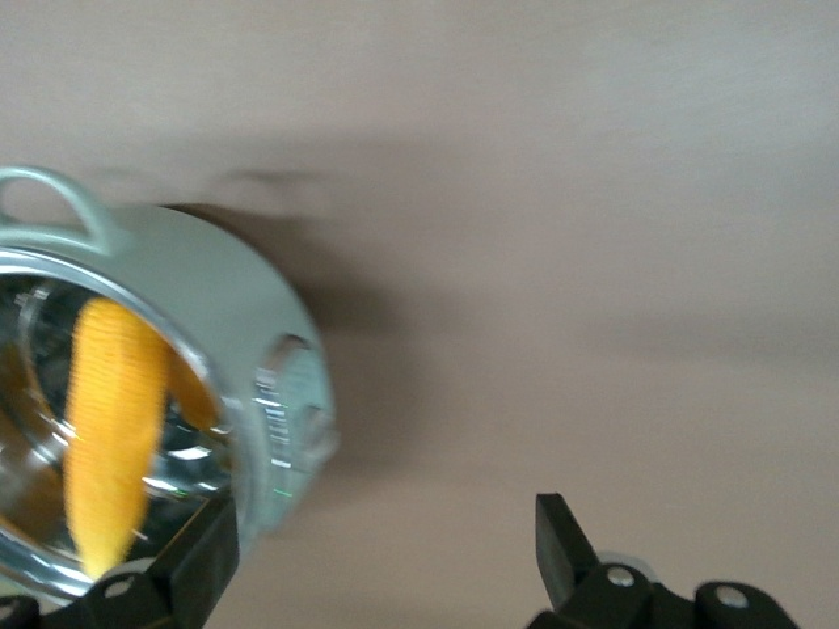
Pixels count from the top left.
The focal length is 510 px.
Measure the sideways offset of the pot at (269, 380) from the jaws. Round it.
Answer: left 0.07 meters
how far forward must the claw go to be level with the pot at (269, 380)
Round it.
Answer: about 0.13 meters
